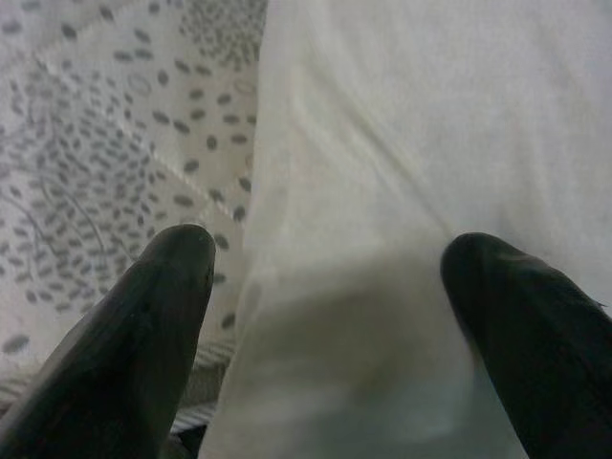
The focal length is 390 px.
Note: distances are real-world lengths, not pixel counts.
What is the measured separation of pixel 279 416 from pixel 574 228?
0.092 m

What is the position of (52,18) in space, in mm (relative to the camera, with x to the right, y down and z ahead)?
(-124, -101, 186)

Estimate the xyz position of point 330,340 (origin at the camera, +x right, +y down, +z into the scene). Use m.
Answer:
(0.005, 0.027, 0.095)

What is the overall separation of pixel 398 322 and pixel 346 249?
21 millimetres

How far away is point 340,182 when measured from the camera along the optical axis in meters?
0.103

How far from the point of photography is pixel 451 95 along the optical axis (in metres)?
0.112

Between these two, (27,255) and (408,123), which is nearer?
(408,123)

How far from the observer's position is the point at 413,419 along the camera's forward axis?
9.1 centimetres

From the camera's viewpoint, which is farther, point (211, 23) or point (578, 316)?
point (211, 23)

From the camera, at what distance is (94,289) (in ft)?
0.535

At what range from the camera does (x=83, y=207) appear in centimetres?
16.9

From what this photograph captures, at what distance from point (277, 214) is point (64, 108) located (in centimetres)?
13.9

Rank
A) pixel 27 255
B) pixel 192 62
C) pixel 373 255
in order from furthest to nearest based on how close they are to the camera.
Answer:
pixel 192 62, pixel 27 255, pixel 373 255

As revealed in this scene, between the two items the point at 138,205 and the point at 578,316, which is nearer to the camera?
the point at 578,316

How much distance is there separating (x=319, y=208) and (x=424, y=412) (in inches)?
2.15

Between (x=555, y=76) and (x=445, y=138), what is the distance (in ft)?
0.122

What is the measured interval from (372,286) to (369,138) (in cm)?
4.1

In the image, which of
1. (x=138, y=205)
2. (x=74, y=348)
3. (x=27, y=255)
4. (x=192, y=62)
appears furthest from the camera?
(x=192, y=62)

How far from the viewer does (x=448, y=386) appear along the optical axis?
88mm

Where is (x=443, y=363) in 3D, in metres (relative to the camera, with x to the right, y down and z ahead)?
(0.031, 0.031, 0.089)

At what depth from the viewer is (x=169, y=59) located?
20.7cm

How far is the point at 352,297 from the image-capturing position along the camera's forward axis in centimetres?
9.3

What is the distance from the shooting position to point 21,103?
0.171 meters
